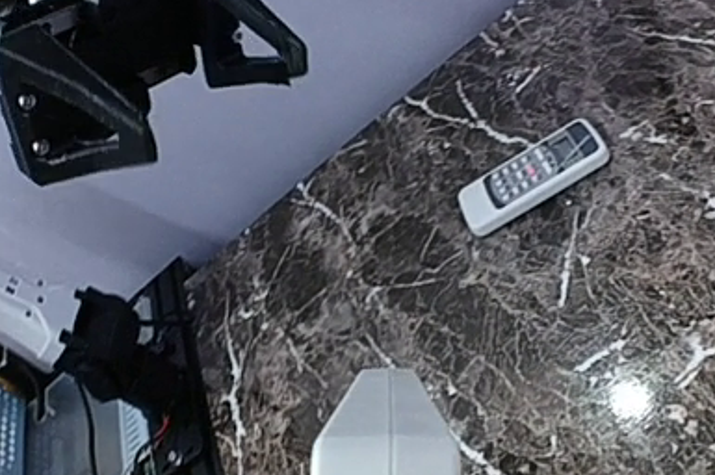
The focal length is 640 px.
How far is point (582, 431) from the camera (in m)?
0.381
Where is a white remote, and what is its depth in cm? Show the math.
Location: (532, 179)
Edge pixels: (465, 217), (598, 137)
Span in pixels = √((598 − 465)² + (217 − 137)²) = 155 px
Real span ≈ 13.2 cm
Distance = focal length × real span ÷ span in pixels = 640 × 13.2 ÷ 155 = 54.5 cm
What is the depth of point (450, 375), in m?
0.467
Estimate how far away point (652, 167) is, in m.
0.478
